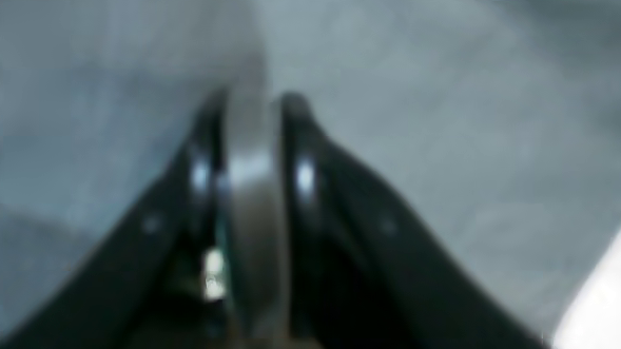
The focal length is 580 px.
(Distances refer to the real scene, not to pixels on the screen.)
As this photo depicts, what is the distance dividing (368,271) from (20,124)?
80 millimetres

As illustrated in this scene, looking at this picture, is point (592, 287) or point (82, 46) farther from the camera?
point (592, 287)

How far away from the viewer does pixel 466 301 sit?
0.07 metres

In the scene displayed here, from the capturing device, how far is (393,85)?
136mm

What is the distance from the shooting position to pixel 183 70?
121 millimetres

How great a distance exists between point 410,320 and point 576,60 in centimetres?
10.7

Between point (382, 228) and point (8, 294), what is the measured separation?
0.284 ft

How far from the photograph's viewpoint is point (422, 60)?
5.35 inches

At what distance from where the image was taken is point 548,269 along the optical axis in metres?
0.16

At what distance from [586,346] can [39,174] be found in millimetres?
167

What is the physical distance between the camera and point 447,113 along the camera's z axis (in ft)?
0.46

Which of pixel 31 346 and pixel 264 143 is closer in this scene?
pixel 31 346

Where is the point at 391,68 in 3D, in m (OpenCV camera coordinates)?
(0.018, -0.024, 0.135)

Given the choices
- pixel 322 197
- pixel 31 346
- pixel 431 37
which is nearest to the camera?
pixel 31 346

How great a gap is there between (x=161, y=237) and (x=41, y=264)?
0.06 metres

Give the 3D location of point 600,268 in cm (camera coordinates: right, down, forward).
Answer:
(8.2, 2.7, 16.9)

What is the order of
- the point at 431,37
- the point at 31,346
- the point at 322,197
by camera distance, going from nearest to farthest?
the point at 31,346 < the point at 322,197 < the point at 431,37

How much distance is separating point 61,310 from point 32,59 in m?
0.07

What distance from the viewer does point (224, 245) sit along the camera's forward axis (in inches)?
3.73

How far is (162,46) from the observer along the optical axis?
11.9 centimetres

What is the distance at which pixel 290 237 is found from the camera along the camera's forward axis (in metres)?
0.10

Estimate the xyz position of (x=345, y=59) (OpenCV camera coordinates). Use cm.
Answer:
(0.8, -2.6, 13.1)

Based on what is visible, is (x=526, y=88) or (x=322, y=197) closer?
(x=322, y=197)
